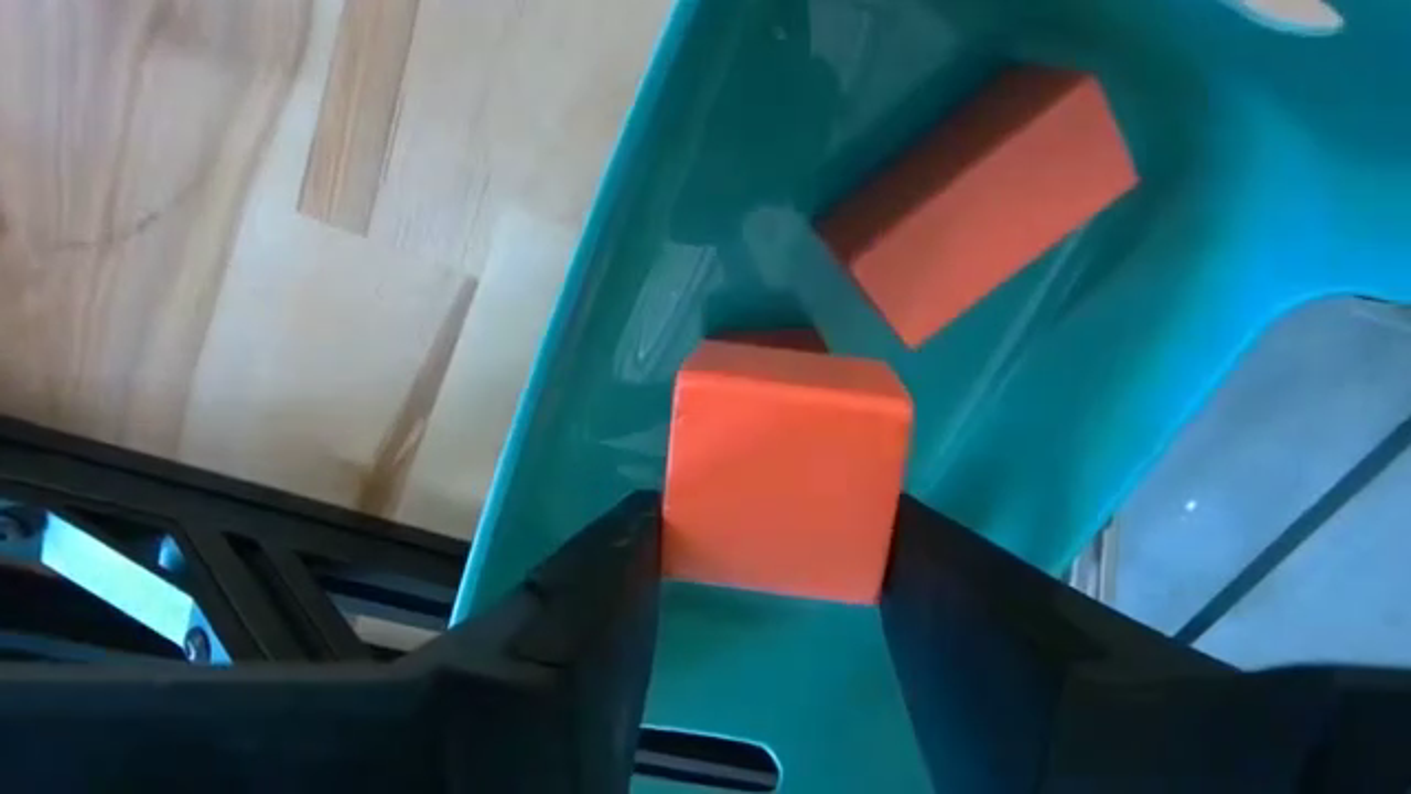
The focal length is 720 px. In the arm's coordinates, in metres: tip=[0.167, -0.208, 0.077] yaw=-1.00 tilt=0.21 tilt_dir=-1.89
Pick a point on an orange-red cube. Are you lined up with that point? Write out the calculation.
Orange-red cube: at (788, 444)
Going straight down, the gripper lands at: (776, 528)
Gap right in the picture ≈ -0.002 m
Gap up in the picture ≈ 0.021 m
Picture right, in the arm's axes = (cos(yaw), sin(yaw)) = (cos(-1.00), sin(-1.00)) = (0.540, -0.841)
Picture up, in the arm's axes = (-sin(yaw), cos(yaw)) = (0.841, 0.540)
Move = gap right × picture right + gap up × picture up = -0.002 × (0.540, -0.841) + 0.021 × (0.841, 0.540) = (0.017, 0.013) m
New position = tip + move = (0.167, -0.208) + (0.017, 0.013) = (0.184, -0.195) m
Distance to move = √(0.017² + 0.013²) = 0.021 m
Lined up (within 0.02 m)? 0.021 ≥ 0.02, so no
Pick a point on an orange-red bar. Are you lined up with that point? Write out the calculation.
Orange-red bar: at (982, 195)
Going straight down, the gripper lands at: (776, 528)
Gap right in the picture ≈ 0.055 m
Gap up in the picture ≈ 0.035 m
Picture right, in the arm's axes = (cos(yaw), sin(yaw)) = (cos(-1.00), sin(-1.00)) = (0.540, -0.841)
Picture up, in the arm's axes = (-sin(yaw), cos(yaw)) = (0.841, 0.540)
Move = gap right × picture right + gap up × picture up = 0.055 × (0.540, -0.841) + 0.035 × (0.841, 0.540) = (0.059, -0.027) m
New position = tip + move = (0.167, -0.208) + (0.059, -0.027) = (0.226, -0.235) m
Distance to move = √(0.059² + (-0.027)²) = 0.065 m
Lined up (within 0.02 m)? 0.065 ≥ 0.02, so no
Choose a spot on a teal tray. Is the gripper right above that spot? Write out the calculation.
Teal tray: at (620, 290)
Going straight down, the gripper lands at: (776, 528)
Gap right in the picture ≈ -0.022 m
Gap up in the picture ≈ 0.007 m
Picture right, in the arm's axes = (cos(yaw), sin(yaw)) = (cos(-1.00), sin(-1.00)) = (0.540, -0.841)
Picture up, in the arm's axes = (-sin(yaw), cos(yaw)) = (0.841, 0.540)
Move = gap right × picture right + gap up × picture up = -0.022 × (0.540, -0.841) + 0.007 × (0.841, 0.540) = (-0.006, 0.022) m
New position = tip + move = (0.167, -0.208) + (-0.006, 0.022) = (0.161, -0.186) m
Distance to move = √((-0.006)² + 0.022²) = 0.023 m
Lined up (within 0.02 m)? 0.023 ≥ 0.02, so no
